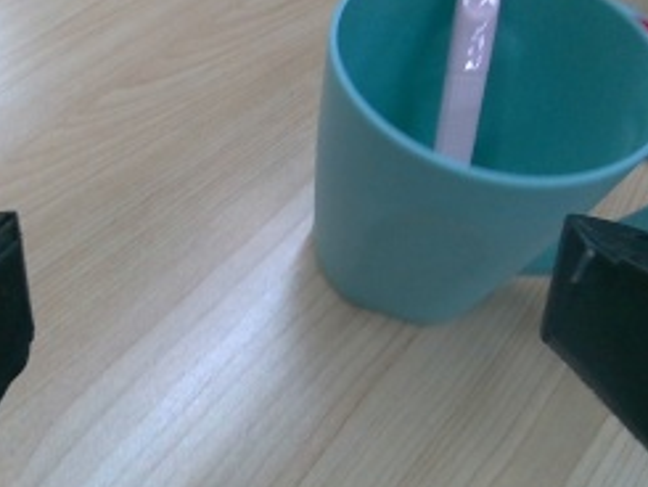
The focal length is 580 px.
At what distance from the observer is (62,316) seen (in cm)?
20.6

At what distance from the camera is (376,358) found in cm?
21.5

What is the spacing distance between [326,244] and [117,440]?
9.9cm

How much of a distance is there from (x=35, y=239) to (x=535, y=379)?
0.20 meters

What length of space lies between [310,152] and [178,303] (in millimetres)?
92

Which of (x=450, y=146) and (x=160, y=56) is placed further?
(x=160, y=56)

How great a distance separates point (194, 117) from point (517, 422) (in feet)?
0.60

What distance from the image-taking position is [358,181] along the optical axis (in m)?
0.16

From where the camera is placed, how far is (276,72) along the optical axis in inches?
11.16

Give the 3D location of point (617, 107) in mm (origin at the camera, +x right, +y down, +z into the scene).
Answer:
(84, -39, 177)

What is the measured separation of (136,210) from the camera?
9.18 inches

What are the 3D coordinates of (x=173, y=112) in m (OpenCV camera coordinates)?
(-0.071, -0.061, 0.263)

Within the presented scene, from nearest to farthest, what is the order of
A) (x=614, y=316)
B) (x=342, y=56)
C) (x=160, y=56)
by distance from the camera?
(x=614, y=316)
(x=342, y=56)
(x=160, y=56)

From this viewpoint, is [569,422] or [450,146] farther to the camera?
[569,422]

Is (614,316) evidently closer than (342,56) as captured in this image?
Yes

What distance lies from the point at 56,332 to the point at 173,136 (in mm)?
102

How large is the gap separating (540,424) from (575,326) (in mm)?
134

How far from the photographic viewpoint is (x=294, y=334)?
0.22 metres

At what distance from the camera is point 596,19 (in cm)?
17.7

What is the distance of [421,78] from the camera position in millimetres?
210

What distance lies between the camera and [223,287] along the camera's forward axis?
221 millimetres

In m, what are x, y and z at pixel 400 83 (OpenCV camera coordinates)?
(0.026, -0.057, 0.208)

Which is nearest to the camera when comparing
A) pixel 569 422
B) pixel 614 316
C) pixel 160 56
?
pixel 614 316
